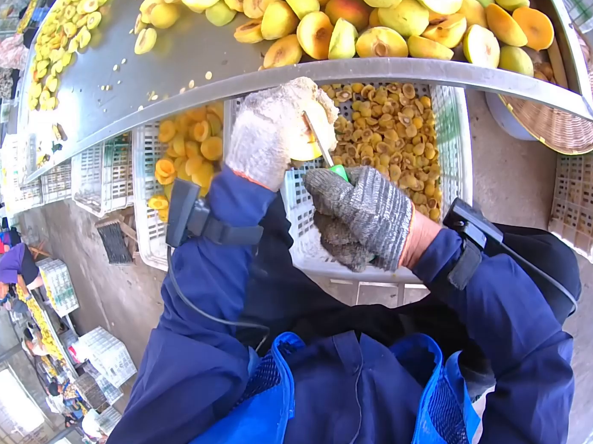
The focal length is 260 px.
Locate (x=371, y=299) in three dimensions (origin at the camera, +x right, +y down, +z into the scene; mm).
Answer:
(244, 249, 799)

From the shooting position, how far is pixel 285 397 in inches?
7.97

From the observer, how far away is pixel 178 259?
284mm

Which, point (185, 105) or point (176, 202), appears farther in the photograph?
point (185, 105)

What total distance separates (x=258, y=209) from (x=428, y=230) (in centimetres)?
17.1

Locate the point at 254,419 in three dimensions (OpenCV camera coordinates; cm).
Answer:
(-3.7, 17.8, 18.6)

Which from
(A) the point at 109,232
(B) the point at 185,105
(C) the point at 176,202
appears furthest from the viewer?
(A) the point at 109,232

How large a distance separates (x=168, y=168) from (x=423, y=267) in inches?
27.00

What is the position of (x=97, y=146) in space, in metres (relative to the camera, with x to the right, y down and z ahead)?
(-0.911, -0.371, 0.921)

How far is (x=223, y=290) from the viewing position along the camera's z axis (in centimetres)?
28.4

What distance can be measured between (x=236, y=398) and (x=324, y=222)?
8.90 inches

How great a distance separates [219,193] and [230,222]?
32 mm

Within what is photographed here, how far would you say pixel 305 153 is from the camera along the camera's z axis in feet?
0.837

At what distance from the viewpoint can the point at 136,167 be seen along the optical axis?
2.153 feet

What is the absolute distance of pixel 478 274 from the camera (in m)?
0.206

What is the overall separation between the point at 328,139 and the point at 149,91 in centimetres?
40.9

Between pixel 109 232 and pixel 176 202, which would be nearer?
pixel 176 202

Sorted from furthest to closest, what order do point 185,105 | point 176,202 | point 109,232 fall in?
point 109,232 → point 185,105 → point 176,202

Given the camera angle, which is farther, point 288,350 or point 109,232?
point 109,232

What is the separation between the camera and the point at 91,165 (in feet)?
3.036

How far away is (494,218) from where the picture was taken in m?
0.599

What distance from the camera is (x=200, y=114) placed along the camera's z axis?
621 mm

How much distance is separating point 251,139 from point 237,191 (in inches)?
2.18
